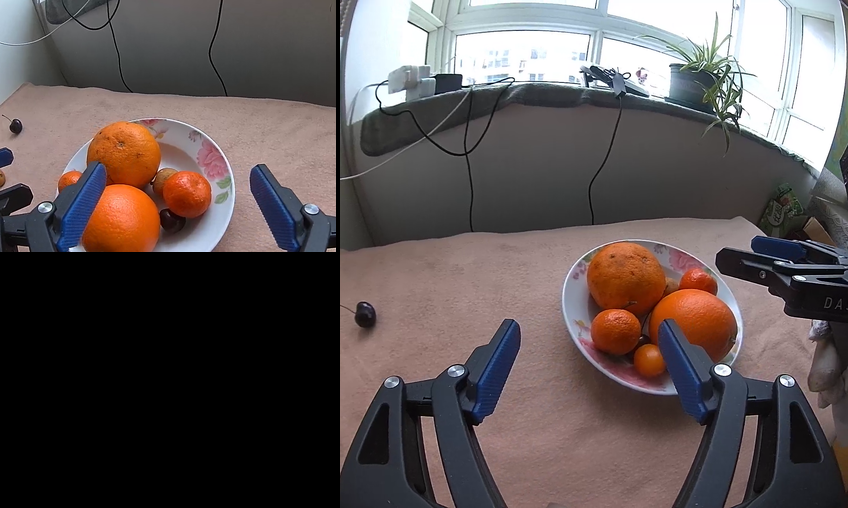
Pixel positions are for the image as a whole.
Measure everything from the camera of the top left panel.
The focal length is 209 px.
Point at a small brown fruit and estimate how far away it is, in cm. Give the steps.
Position in the image: (162, 175)
Opposite edges: (155, 193), (170, 167)
Span in pixels = √((170 - 155)² + (193 - 167)²) = 30 px
True span ≈ 2.9 cm
Depth = focal length × true span / span in pixels = 209 × 2.9 / 30 = 20.2 cm
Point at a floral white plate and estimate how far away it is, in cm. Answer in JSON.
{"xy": [208, 153], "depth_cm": 20.3}
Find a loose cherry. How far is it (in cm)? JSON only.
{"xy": [15, 126], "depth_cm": 31.1}
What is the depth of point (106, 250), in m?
0.108
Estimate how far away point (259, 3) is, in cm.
31.1
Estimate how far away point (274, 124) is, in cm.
24.8
